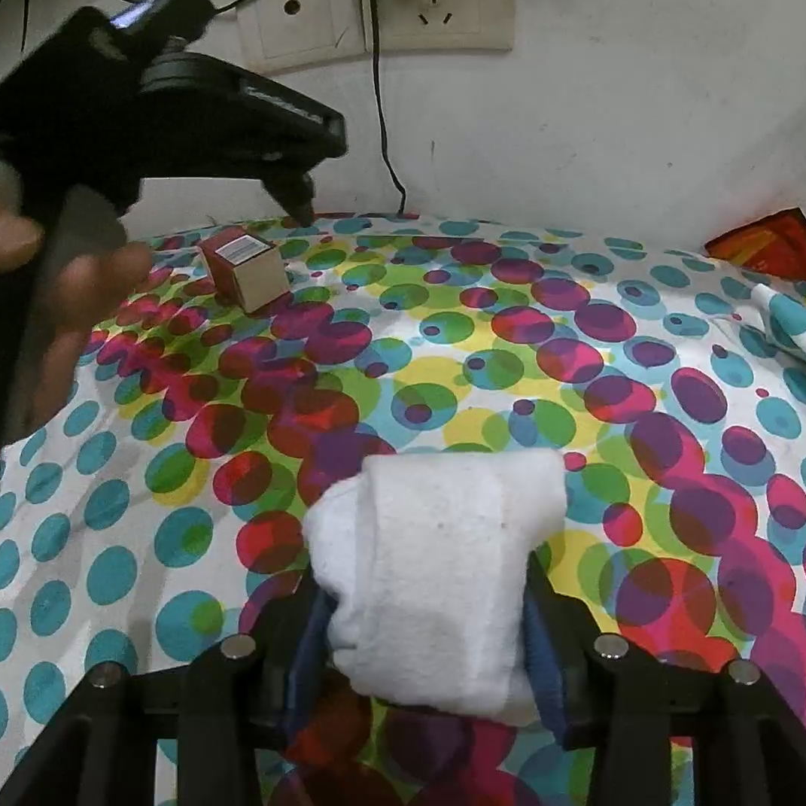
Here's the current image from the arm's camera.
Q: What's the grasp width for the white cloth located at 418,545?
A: To fit around the white cloth located at 418,545, the fingers should spread 0.046 m.
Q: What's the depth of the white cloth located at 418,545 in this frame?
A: The range from the camera to the white cloth located at 418,545 is 0.092 m.
